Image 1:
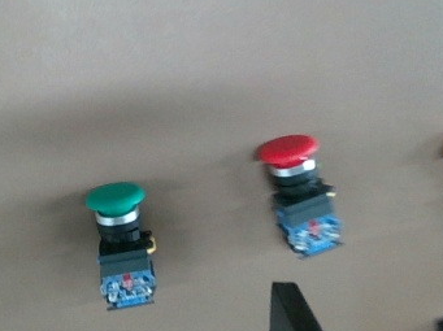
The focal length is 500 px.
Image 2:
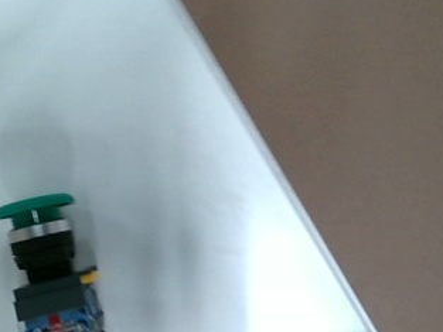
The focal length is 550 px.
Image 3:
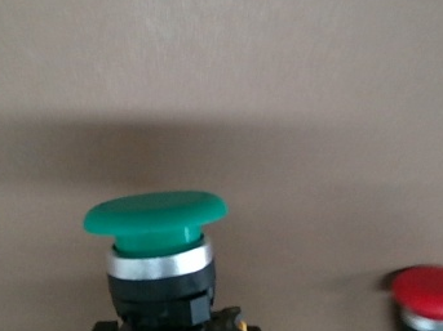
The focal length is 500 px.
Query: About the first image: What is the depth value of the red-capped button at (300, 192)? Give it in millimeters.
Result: 351 millimeters
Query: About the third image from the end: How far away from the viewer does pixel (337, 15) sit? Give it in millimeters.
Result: 354 millimeters
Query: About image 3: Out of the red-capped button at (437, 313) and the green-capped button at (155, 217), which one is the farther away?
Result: the red-capped button
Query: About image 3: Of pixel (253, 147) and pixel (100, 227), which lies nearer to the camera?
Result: pixel (100, 227)
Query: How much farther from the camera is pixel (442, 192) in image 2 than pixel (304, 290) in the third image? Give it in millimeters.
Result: 89 millimeters
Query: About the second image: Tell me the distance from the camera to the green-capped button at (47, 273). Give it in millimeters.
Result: 238 millimeters
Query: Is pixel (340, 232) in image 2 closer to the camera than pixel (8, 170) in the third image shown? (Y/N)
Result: N
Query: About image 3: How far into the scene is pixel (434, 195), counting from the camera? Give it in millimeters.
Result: 240 millimeters
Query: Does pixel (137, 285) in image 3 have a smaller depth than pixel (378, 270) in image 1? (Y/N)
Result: Y
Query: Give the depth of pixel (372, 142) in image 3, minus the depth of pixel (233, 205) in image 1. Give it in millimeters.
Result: -138 millimeters
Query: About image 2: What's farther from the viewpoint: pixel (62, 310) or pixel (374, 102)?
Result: pixel (374, 102)
